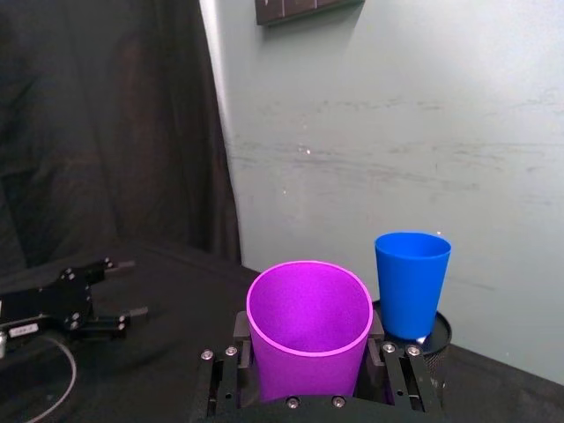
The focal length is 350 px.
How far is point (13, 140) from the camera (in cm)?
68.8
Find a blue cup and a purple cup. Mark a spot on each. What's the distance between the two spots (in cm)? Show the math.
Blue cup: at (411, 259), depth ≈ 27.6 cm
Purple cup: at (310, 312), depth ≈ 17.1 cm
Offset across the image ≈ 9.0 cm
Depth offset = 27.6 - 17.1 = 10.5 cm
Straight-line distance = sqrt(offset across the image^2 + depth offset^2) = sqrt(9.0^2 + 10.5^2) = 13.8 cm
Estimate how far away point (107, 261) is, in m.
0.420
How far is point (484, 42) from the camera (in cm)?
55.4
